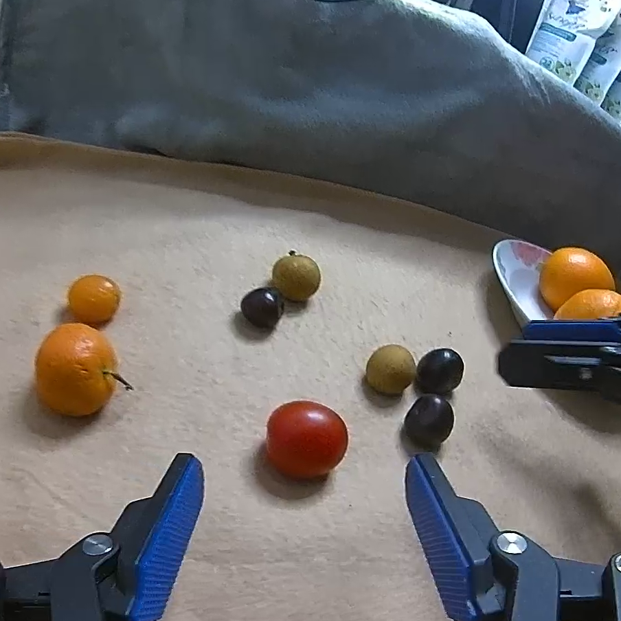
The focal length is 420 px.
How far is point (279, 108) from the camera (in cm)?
26.7
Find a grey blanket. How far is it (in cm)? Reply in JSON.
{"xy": [174, 49], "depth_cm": 23.7}
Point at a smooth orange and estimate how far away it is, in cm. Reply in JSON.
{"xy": [574, 268], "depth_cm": 29.8}
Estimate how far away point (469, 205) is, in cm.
34.8
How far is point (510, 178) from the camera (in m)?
0.33
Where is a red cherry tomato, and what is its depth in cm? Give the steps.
Pixel: (307, 436)
Opposite edges: (266, 439), (347, 439)
Size in the image = 347 - 266 = 81 px
True size: about 3.2 cm
Depth = focal length * true size / size in the image = 420 * 3.2 / 81 = 16.6 cm
